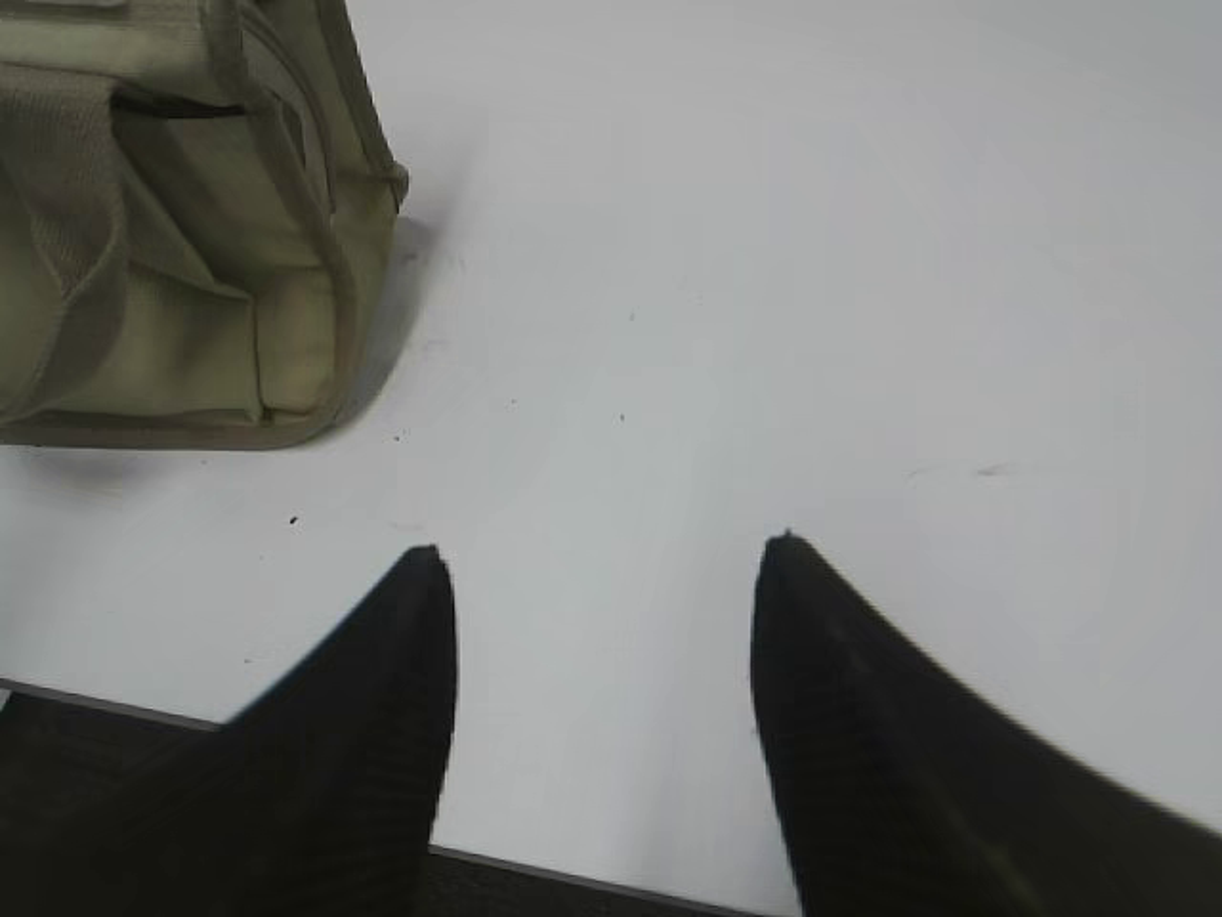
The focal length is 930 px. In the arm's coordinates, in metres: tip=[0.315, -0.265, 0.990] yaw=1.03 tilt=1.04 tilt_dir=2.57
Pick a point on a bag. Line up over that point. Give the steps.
Bag: at (172, 249)
Going straight down, the gripper lands at: (562, 900)
Error right in the image ≈ -0.145 m
Error up in the image ≈ 0.202 m
Image right, in the arm's axes = (cos(yaw), sin(yaw)) = (cos(1.03), sin(1.03)) = (0.515, 0.857)
Image up, in the arm's axes = (-sin(yaw), cos(yaw)) = (-0.857, 0.515)
Move = error right × image right + error up × image up = -0.145 × (0.515, 0.857) + 0.202 × (-0.857, 0.515) = (-0.248, -0.020) m
New position = tip + move = (0.315, -0.265) + (-0.248, -0.020) = (0.067, -0.285) m
Distance to move = √((-0.248)² + (-0.020)²) = 0.249 m
Lined up already (within 0.02 m)? 0.249 ≥ 0.02, so no
